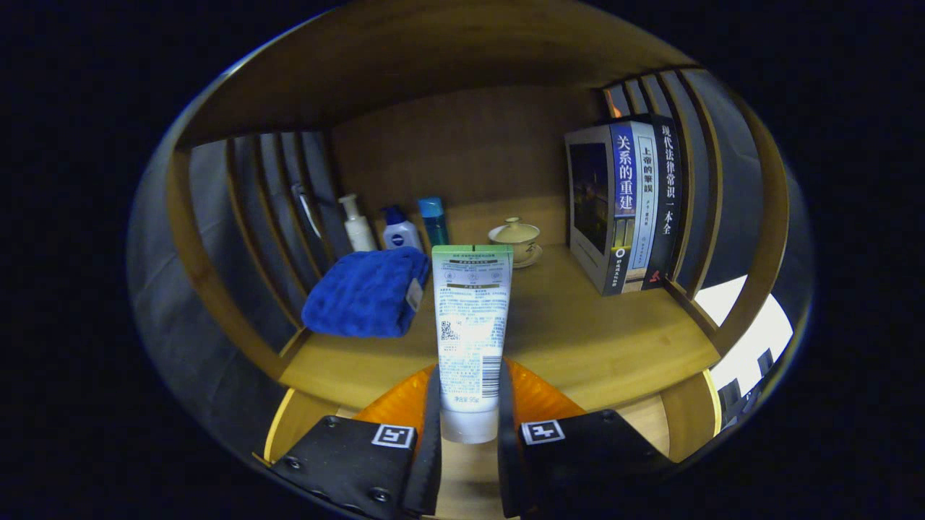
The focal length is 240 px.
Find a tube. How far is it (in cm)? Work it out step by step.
Location: (471, 328)
Endpoints: (437, 344), (503, 344)
Size in the image = 503 - 437 = 66 px
Real size ≈ 3.4 cm
Depth = focal length * real size / size in the image = 240 * 3.4 / 66 = 12.4 cm
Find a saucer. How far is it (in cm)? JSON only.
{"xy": [528, 258], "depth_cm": 38.0}
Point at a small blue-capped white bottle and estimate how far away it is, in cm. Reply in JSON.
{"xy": [399, 230], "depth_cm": 39.6}
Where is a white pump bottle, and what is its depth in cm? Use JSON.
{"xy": [355, 224], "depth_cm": 40.1}
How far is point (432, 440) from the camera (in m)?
0.061
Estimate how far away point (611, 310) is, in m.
0.257
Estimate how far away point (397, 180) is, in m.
0.400
